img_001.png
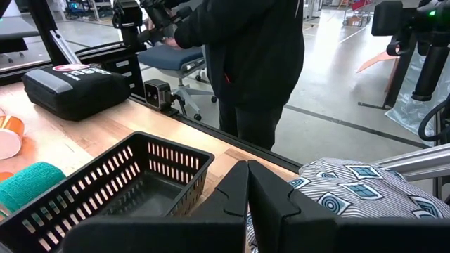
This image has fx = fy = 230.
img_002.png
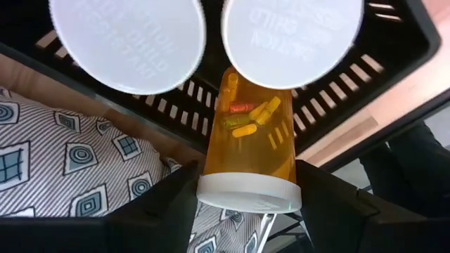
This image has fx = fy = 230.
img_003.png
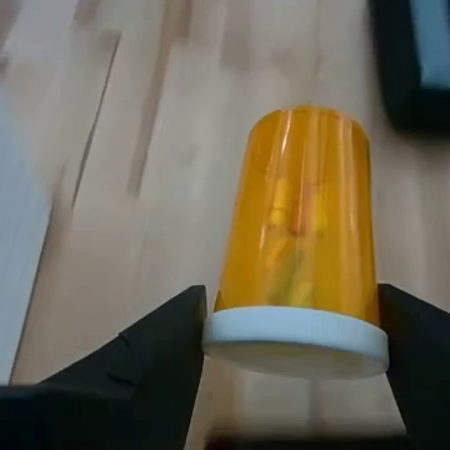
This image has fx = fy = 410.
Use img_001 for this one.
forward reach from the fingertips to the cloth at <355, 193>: 47 mm
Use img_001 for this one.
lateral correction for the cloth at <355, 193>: Right
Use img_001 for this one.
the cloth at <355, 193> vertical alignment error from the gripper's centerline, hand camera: 49 mm down
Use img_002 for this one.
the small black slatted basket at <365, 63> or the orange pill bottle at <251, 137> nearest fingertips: The orange pill bottle
